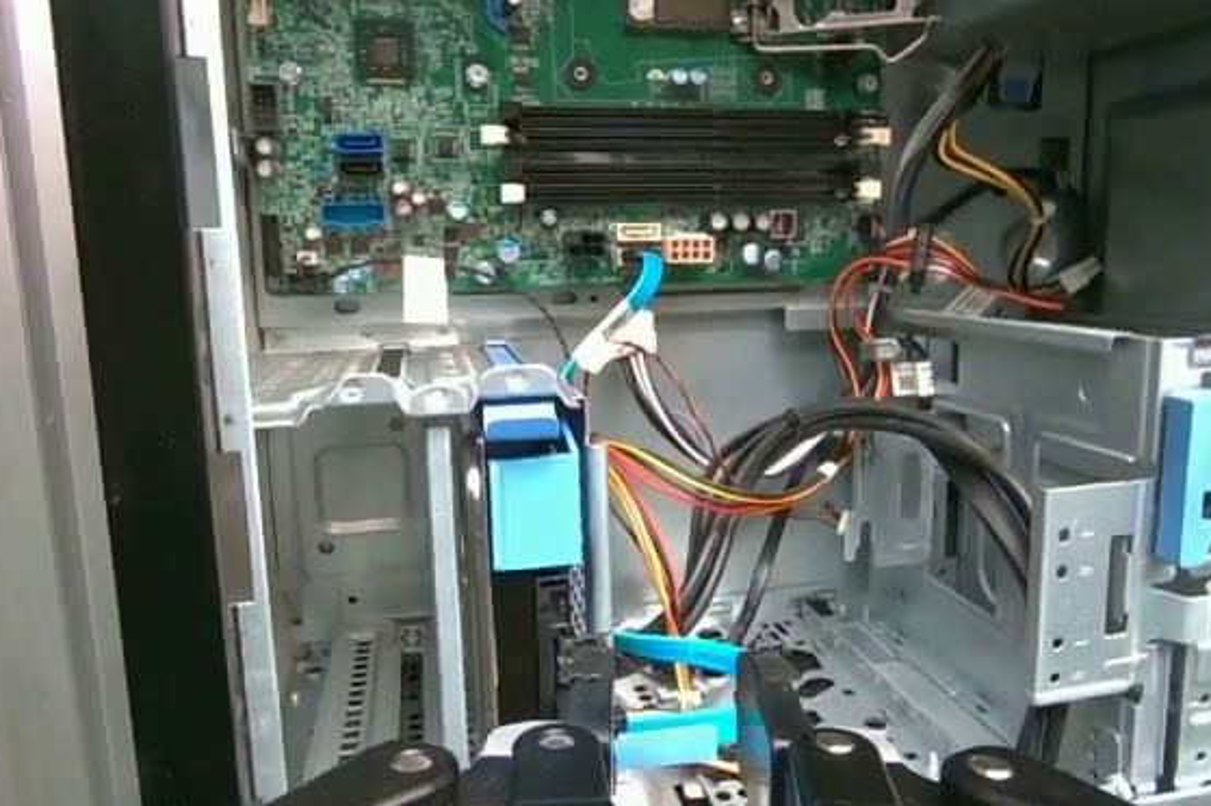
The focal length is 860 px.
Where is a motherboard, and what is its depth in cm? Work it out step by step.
Pixel: (510, 81)
Edge pixels: (245, 68), (880, 68)
Size in pixels = 880 - 245 = 635 px
Actual size ≈ 24.6 cm
Distance from the camera = focal length · actual size / size in pixels = 860 · 24.6 / 635 = 33.3 cm
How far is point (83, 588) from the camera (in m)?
0.329
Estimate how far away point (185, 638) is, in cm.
16.9
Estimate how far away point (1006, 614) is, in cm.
29.4
